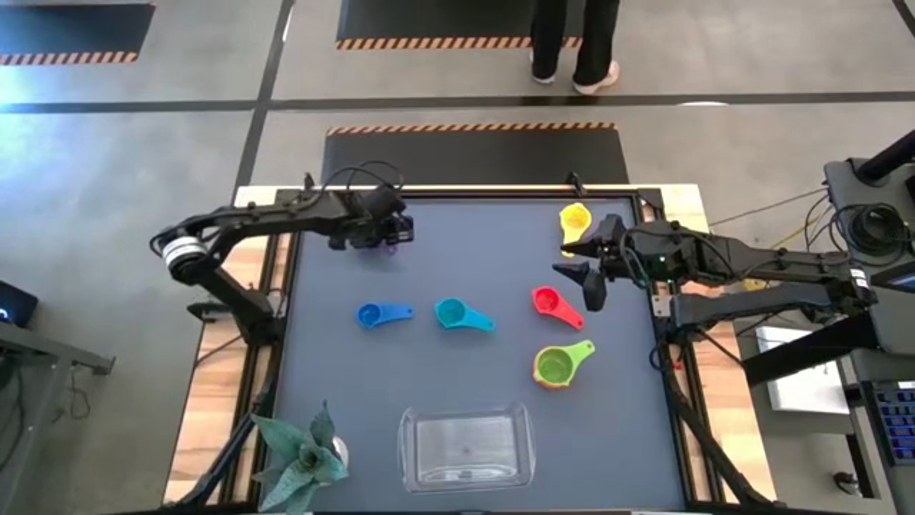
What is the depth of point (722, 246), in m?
0.690
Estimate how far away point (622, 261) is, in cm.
73.7
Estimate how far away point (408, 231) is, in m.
0.976
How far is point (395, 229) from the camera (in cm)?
98.1
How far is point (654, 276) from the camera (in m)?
0.732
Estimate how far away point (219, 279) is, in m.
0.769
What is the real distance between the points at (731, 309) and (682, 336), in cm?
10.7
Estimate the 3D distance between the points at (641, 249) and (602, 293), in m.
0.100
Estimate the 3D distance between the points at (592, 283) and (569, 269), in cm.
7.2
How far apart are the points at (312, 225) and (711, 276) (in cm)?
64.9
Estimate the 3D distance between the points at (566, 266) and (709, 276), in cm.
22.0
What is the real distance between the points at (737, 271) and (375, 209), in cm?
61.7
